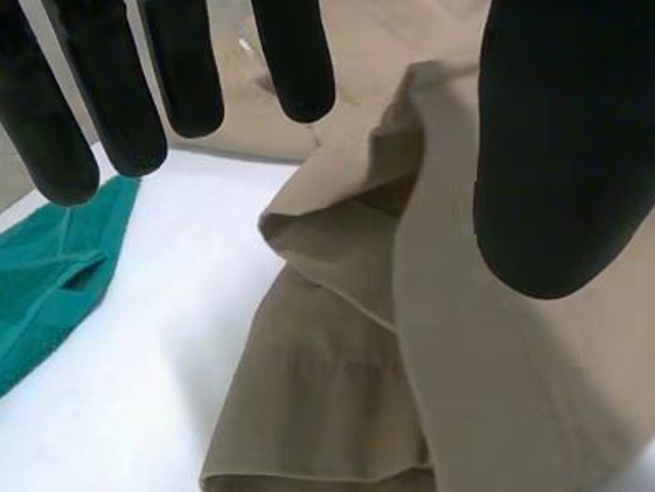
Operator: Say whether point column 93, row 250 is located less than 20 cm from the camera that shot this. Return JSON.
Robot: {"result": false}
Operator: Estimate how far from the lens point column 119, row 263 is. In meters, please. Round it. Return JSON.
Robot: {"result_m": 0.37}
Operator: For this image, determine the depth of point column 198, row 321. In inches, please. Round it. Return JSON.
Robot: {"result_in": 11}
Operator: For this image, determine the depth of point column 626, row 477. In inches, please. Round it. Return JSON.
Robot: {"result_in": 6}
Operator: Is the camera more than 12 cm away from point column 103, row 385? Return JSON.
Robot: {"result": true}
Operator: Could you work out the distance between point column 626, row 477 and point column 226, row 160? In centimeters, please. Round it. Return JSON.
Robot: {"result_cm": 30}
